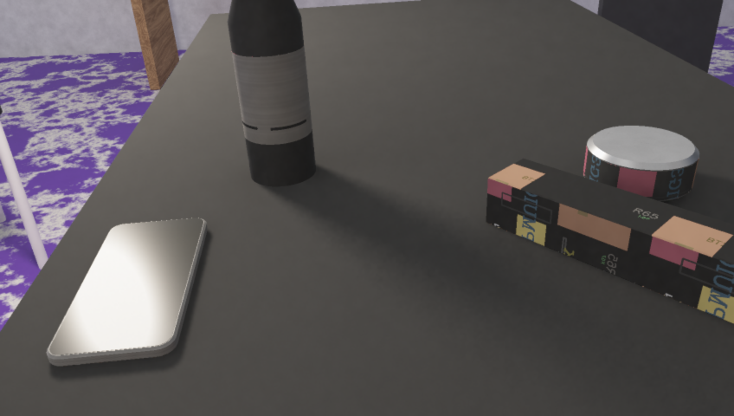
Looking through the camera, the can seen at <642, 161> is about four hundred eighty-five millimetres away.
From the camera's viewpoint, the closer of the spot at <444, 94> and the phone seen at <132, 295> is the phone seen at <132, 295>.
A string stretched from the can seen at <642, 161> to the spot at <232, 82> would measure five hundred thirty-six millimetres.
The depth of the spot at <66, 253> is four hundred seventy-six millimetres.
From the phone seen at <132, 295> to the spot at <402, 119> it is three hundred sixty-eight millimetres.
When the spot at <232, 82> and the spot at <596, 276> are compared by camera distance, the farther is the spot at <232, 82>.
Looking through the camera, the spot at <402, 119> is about six hundred eighty-six millimetres away.
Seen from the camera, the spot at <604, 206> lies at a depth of four hundred nineteen millimetres.
